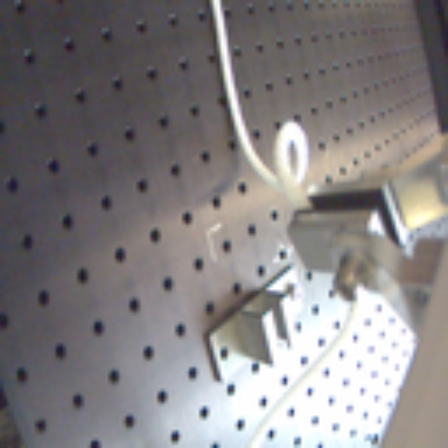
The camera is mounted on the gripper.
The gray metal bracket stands 2.9 cm high.
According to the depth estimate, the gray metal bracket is 24.4 cm from the camera.
